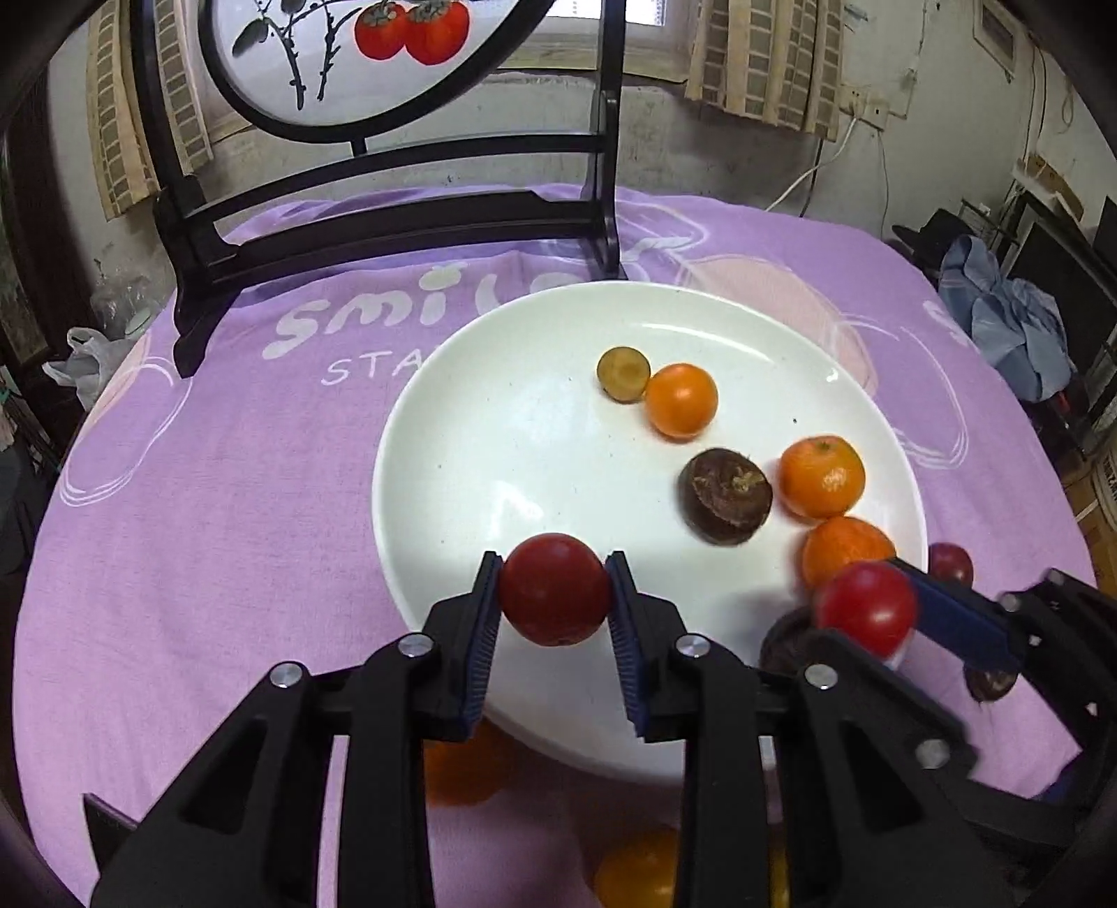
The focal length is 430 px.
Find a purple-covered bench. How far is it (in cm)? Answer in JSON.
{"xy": [209, 530], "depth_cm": 17.1}
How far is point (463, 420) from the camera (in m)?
0.202
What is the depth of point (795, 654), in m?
0.120
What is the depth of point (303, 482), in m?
0.190
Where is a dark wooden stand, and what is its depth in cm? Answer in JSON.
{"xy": [391, 224], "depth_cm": 27.2}
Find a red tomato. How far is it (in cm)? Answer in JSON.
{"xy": [554, 589], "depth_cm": 10.1}
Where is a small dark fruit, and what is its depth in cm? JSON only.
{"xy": [725, 497], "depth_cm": 16.4}
